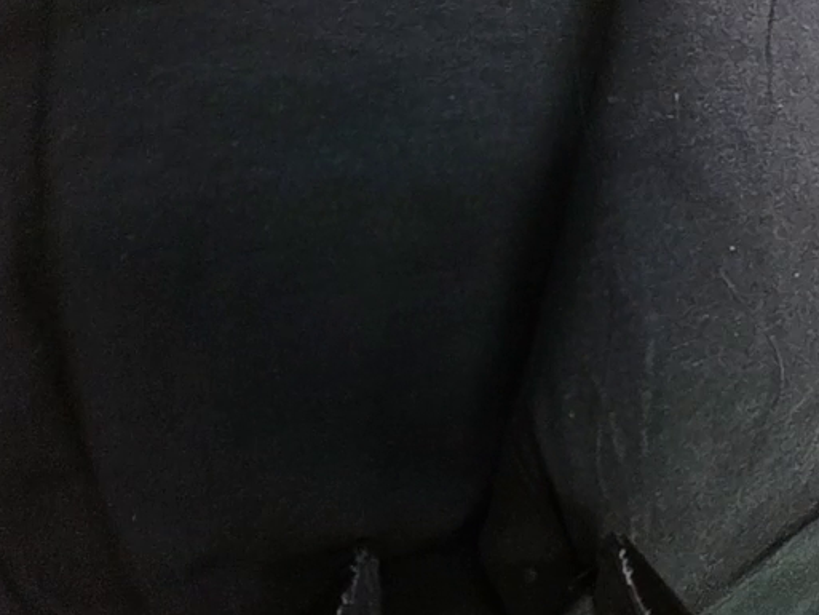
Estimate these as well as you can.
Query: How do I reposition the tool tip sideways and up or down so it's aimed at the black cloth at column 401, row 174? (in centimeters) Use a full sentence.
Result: In the plane at right angles to the fingers, the tool must move to align with the black cloth at column 401, row 174 by 1.7cm to the left and 6.3cm up.
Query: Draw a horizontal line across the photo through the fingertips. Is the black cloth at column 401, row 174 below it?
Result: No.
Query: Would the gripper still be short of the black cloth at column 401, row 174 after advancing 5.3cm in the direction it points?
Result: no
